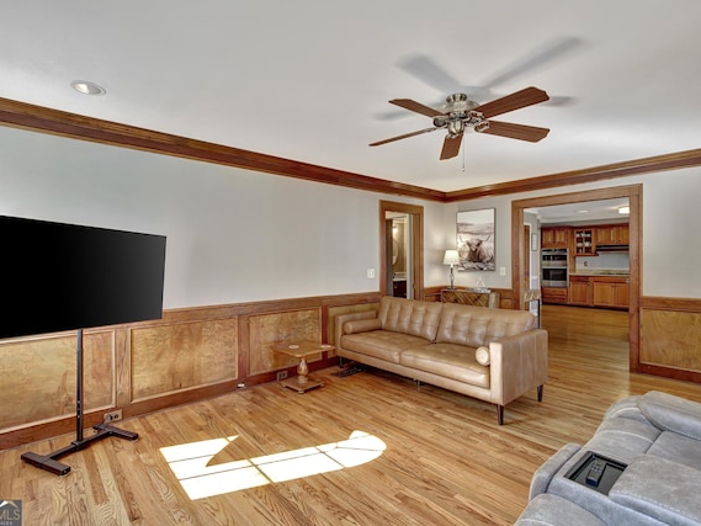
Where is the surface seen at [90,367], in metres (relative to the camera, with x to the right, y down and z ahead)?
(-2.19, 0.88, 2.94)

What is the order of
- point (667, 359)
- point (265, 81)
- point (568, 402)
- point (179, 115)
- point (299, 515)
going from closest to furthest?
point (299, 515), point (265, 81), point (179, 115), point (568, 402), point (667, 359)

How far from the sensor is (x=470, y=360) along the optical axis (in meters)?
3.39

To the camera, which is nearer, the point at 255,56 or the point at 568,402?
the point at 255,56

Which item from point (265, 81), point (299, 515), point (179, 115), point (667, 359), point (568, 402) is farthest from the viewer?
point (667, 359)

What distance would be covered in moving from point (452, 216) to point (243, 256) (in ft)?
13.0

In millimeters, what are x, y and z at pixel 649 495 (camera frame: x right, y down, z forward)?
(848, 661, 1054)

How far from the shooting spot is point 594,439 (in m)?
1.66

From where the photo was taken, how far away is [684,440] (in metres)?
1.61

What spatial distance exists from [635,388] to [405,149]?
11.7ft

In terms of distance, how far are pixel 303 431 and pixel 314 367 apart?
1.61 m

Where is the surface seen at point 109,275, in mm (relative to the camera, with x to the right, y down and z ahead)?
(-1761, 88, 2550)

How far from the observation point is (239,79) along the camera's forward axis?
2.30 meters

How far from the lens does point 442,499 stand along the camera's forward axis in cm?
213

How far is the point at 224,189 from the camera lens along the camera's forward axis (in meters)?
3.74

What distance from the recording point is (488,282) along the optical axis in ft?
19.6

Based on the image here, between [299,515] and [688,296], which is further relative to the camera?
[688,296]

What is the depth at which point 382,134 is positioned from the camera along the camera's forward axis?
3366 mm

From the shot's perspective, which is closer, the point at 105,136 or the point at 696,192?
the point at 105,136

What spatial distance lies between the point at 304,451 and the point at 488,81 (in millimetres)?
2861

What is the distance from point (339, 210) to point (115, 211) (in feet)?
8.62

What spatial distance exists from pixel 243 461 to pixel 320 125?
2.70 metres

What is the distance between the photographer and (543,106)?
111 inches
